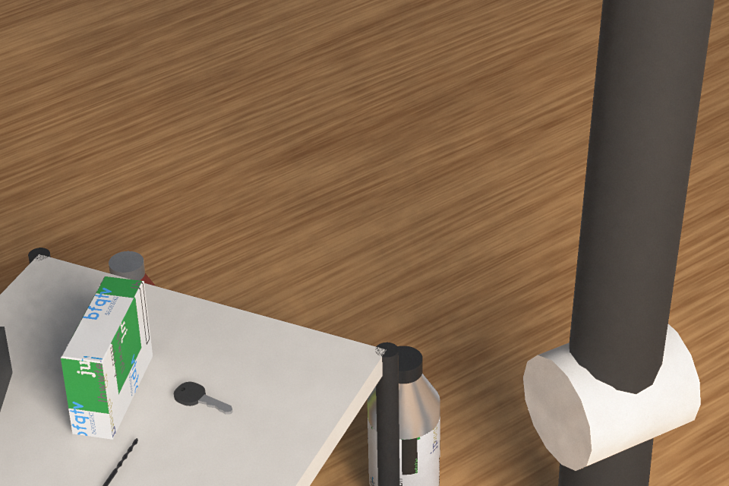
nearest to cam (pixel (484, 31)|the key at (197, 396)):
the key at (197, 396)
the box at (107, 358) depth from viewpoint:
1.21m
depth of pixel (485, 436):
1.55m
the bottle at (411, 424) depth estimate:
1.42m
